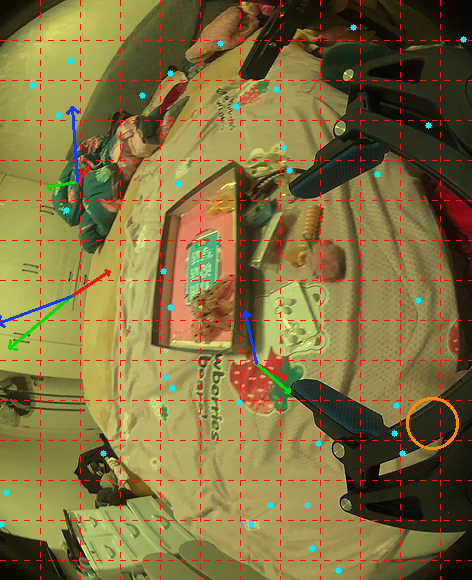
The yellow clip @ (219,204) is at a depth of 37.0 centimetres.
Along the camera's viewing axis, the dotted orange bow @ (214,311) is 31.2 centimetres out.
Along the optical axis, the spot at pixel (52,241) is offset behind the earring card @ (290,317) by 179.2 centimetres.
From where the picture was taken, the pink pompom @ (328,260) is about 20.0 centimetres away.
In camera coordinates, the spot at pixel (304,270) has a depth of 24.8 centimetres.
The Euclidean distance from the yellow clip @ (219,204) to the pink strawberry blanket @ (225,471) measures 44.2 centimetres.
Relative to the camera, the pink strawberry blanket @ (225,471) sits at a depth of 25.9 centimetres.
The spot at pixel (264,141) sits 33.3 centimetres from the camera.
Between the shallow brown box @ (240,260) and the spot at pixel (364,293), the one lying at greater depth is the shallow brown box @ (240,260).
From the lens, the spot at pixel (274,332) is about 26.2 centimetres away.
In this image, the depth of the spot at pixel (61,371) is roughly 185.3 centimetres.
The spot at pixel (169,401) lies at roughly 38.3 centimetres from the camera.
